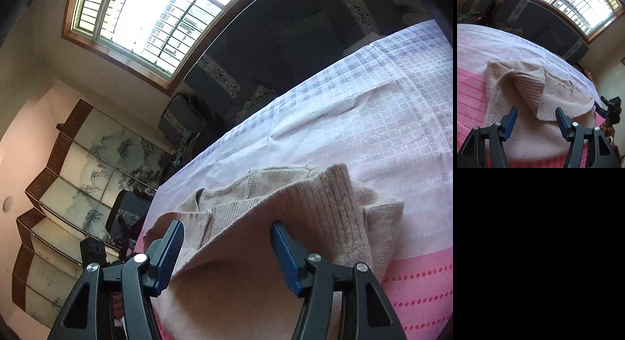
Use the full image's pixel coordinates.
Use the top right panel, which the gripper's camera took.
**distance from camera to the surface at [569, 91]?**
About 292 mm

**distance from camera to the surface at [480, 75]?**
About 140 mm

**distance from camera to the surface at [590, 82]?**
About 638 mm

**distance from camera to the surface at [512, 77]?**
About 147 mm

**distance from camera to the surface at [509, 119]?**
About 79 mm

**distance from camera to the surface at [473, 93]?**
About 115 mm

